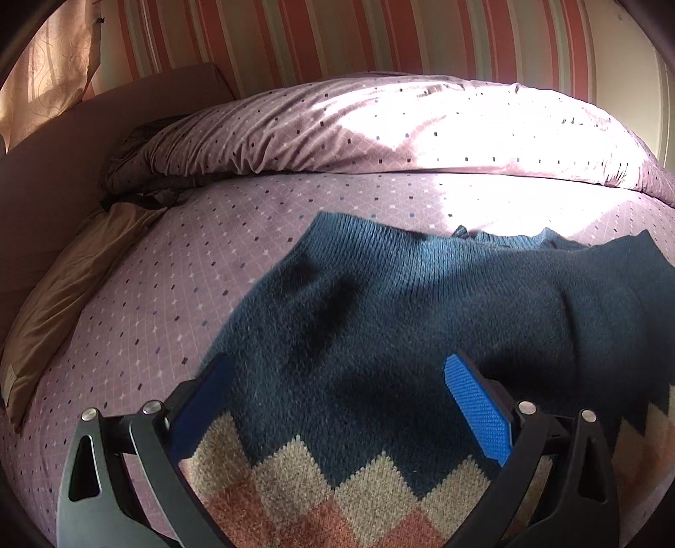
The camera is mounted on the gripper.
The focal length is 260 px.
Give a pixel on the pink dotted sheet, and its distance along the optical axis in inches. 211,253, 14.2 in
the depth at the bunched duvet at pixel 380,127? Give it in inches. 16.0 in
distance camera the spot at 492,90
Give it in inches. 17.0 in
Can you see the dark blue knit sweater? yes
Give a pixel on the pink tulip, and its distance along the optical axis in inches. pink tulip not found
